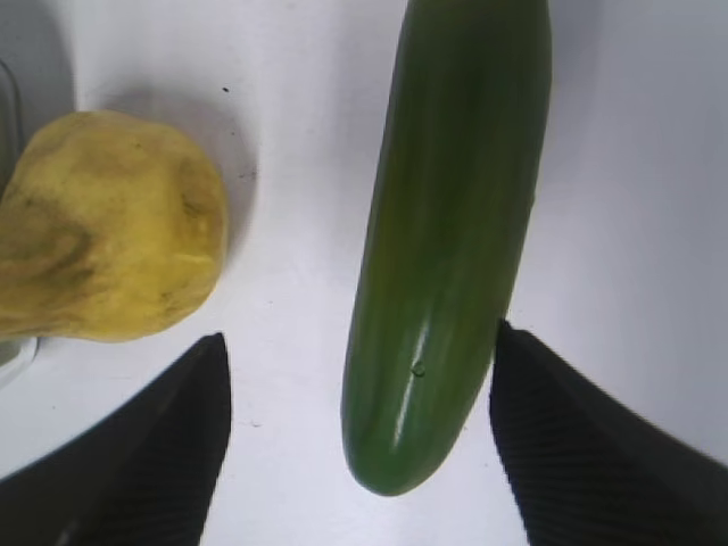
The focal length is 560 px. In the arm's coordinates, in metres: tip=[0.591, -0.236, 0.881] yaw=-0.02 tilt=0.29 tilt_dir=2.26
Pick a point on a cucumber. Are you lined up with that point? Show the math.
Cucumber: pixel (449, 239)
Spot straight below the gripper: (387, 305)
Error right in the picture ~ 0.019 m
Error up in the picture ~ 0.021 m
Picture right, in the arm's axes = (cos(yaw), sin(yaw)) = (cos(-0.02), sin(-0.02)) = (1.000, -0.020)
Picture up, in the arm's axes = (-sin(yaw), cos(yaw)) = (0.020, 1.000)
Move = error right * picture right + error up * picture up = 0.019 * (1.000, -0.020) + 0.021 * (0.020, 1.000) = (0.019, 0.021) m
Goal = tip + move = (0.591, -0.236) + (0.019, 0.021) = (0.610, -0.215) m
Length of the move = sqrt(0.019**2 + 0.021**2) = 0.028 m
Lined up (within 0.02 m)? 0.028 >= 0.02, so no
